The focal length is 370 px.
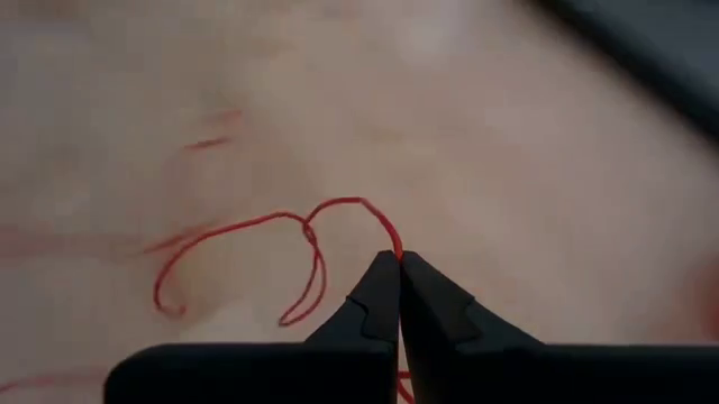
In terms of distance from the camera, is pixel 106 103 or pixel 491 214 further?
pixel 106 103

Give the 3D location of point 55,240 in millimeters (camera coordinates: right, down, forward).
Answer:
(-204, 24, 239)

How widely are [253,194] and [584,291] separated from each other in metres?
0.230

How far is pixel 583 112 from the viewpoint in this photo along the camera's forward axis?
0.952 ft

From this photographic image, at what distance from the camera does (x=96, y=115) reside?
279 mm

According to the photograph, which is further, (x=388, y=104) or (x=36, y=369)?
(x=388, y=104)

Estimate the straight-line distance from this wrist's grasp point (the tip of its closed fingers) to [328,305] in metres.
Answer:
0.130

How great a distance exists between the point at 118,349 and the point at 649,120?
0.411 meters

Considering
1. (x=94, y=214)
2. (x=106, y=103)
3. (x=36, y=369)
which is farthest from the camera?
(x=106, y=103)

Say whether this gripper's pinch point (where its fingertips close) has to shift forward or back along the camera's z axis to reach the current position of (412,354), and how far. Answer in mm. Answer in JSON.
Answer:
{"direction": "back", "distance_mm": 25}

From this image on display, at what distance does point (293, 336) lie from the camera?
21.9 centimetres

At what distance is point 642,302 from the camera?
23.2 cm

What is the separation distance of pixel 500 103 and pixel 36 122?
0.360 meters

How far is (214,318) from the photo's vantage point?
0.222 metres

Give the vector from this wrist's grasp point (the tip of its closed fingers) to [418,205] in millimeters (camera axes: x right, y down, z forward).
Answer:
(28, -17, 146)

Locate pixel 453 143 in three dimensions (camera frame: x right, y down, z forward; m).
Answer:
(0.068, -0.046, 0.276)

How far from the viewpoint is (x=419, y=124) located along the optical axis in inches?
11.12

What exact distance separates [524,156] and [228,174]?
8.58 inches

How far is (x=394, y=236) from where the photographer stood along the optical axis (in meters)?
0.244

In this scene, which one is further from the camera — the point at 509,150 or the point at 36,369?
the point at 509,150

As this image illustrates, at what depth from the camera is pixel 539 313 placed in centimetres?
22.8

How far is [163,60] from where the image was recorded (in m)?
0.302

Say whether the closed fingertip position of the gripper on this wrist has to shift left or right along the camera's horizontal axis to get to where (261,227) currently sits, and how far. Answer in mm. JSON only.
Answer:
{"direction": "left", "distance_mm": 79}

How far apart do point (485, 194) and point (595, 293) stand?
0.308 feet

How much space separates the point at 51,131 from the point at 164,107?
3.29 inches

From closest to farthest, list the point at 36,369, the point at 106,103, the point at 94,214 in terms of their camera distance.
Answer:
the point at 36,369 < the point at 94,214 < the point at 106,103

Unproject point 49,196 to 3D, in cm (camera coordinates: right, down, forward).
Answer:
(-21.8, -0.5, 25.1)
